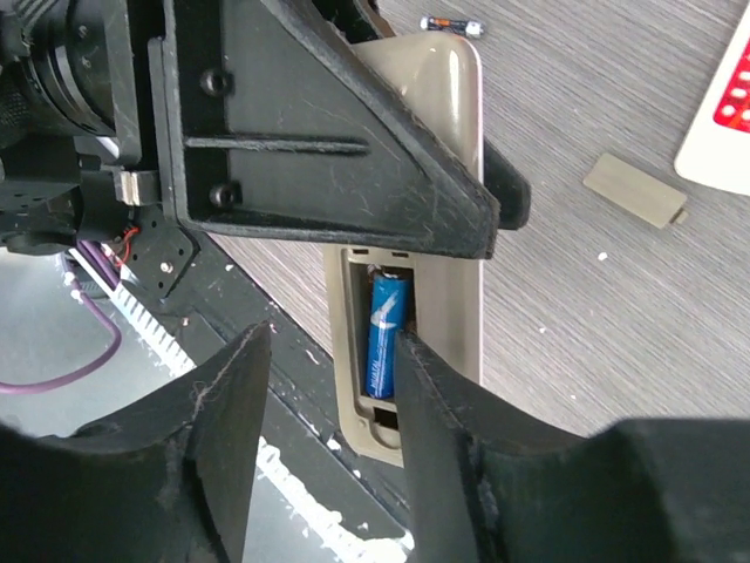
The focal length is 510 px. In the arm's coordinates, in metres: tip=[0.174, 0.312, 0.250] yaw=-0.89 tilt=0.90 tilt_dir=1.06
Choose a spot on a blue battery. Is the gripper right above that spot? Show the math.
Blue battery: at (390, 287)
Where the gripper would land: (346, 334)
Error right in the image: about 0.016 m
Error up in the image: about 0.017 m
Image right, in the arm's axes = (cos(yaw), sin(yaw)) = (cos(-0.89), sin(-0.89)) = (0.629, -0.777)
Image up, in the arm's axes = (-sin(yaw), cos(yaw)) = (0.777, 0.629)
Move = error right * image right + error up * image up = 0.016 * (0.629, -0.777) + 0.017 * (0.777, 0.629) = (0.023, -0.002) m
Target = tip + move = (0.174, 0.312) + (0.023, -0.002) = (0.197, 0.310) m
Distance to move = sqrt(0.023^2 + (-0.002)^2) = 0.023 m
Lined up (within 0.02 m)? 0.023 >= 0.02, so no
